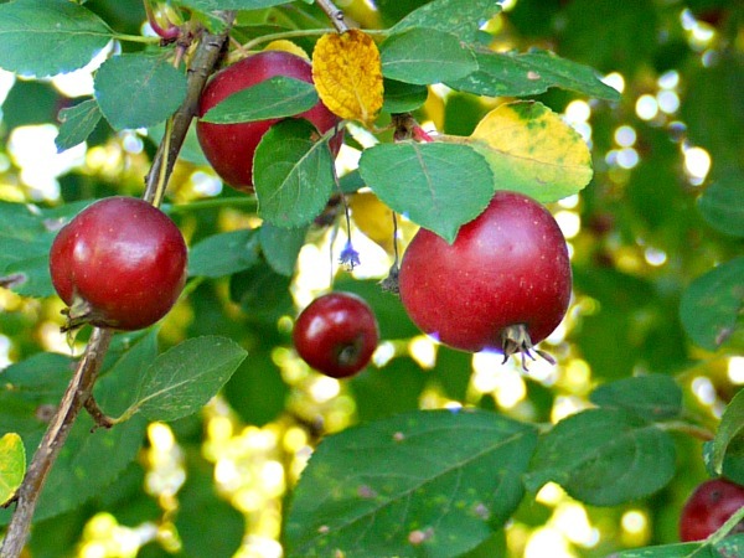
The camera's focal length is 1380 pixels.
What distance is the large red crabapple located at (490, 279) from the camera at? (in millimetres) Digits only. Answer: 321
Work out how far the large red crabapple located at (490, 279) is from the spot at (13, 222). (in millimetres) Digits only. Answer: 213
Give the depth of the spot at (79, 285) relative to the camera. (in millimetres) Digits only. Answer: 335
